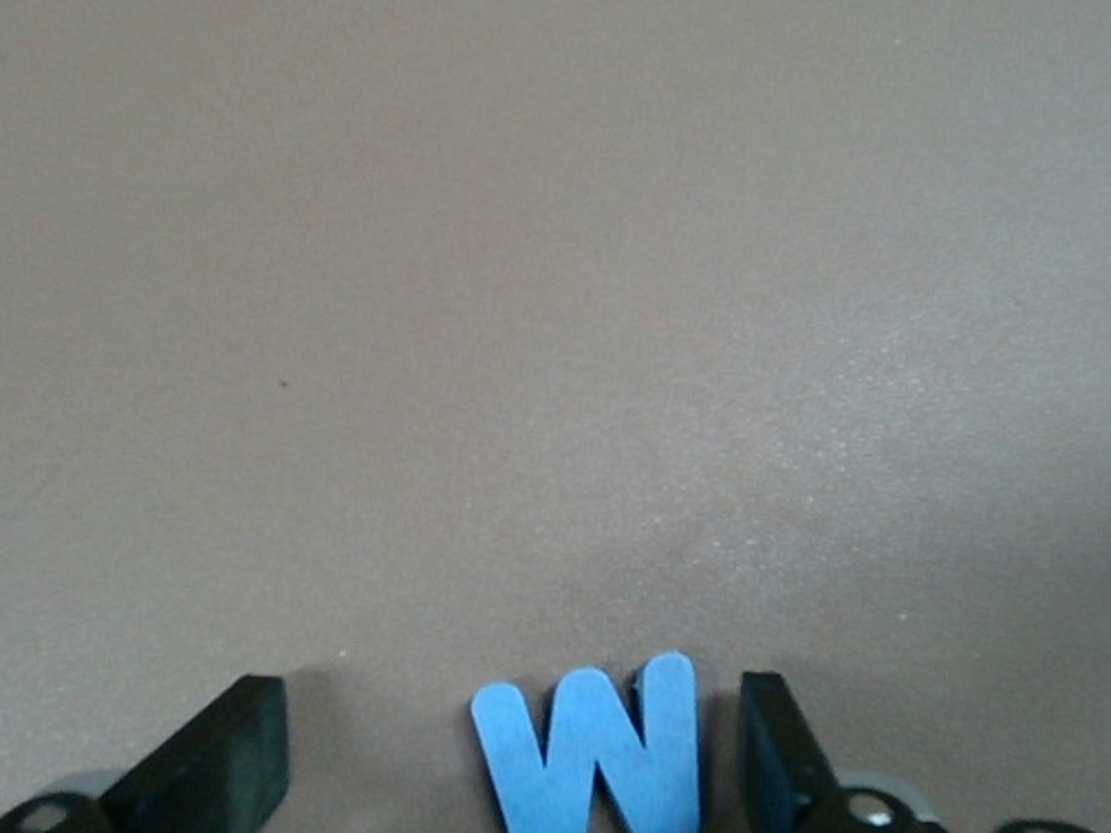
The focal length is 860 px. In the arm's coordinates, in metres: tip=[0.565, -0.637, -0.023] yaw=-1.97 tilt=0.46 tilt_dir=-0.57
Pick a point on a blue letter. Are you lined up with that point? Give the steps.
Blue letter: at (651, 774)
Where the gripper would land: (513, 720)
Offset right in the picture ≈ 0.022 m
Offset up in the picture ≈ -0.009 m
Picture right, in the arm's axes = (cos(yaw), sin(yaw)) = (cos(-1.97), sin(-1.97)) = (-0.389, -0.921)
Picture up, in the arm's axes = (-sin(yaw), cos(yaw)) = (0.921, -0.389)
Move = offset right × picture right + offset up × picture up = 0.022 × (-0.389, -0.921) + (-0.009) × (0.921, -0.389) = (-0.017, -0.017) m
Goal = tip + move = (0.565, -0.637) + (-0.017, -0.017) = (0.548, -0.654) m
Length of the move = √((-0.017)² + (-0.017)²) = 0.024 m
Lined up (within 0.02 m)? 0.024 ≥ 0.02, so no
